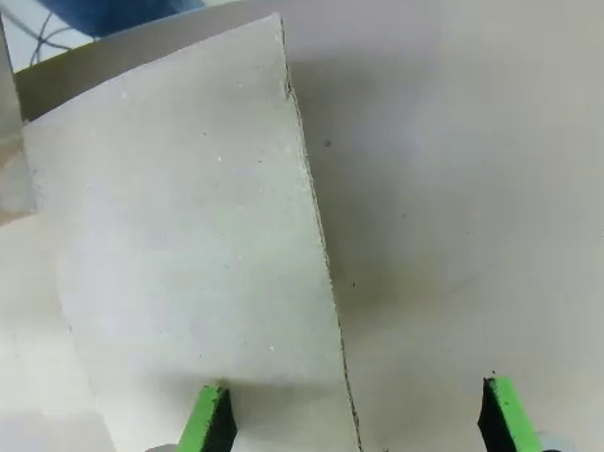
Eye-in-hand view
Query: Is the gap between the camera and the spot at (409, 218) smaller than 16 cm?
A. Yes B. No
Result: B. No
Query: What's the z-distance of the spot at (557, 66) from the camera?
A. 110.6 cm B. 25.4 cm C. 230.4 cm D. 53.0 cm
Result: B. 25.4 cm
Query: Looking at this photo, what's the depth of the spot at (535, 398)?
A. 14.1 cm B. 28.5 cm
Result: B. 28.5 cm
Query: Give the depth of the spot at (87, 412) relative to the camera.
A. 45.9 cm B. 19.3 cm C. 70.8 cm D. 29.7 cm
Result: D. 29.7 cm
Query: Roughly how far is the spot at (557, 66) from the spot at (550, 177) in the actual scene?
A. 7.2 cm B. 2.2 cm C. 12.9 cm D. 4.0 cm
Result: A. 7.2 cm
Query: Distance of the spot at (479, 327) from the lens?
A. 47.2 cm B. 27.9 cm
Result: B. 27.9 cm
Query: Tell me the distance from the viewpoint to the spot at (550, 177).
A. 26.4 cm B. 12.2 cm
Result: A. 26.4 cm
